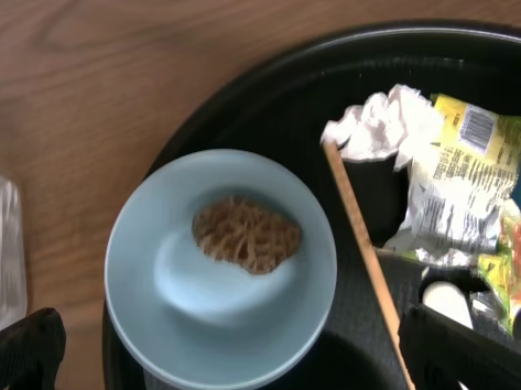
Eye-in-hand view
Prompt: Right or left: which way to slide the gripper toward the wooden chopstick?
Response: right

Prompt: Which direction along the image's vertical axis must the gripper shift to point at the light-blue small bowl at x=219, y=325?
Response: down

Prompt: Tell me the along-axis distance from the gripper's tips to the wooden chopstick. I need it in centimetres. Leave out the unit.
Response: 8.4

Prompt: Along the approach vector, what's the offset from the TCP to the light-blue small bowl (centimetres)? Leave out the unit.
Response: 9.2

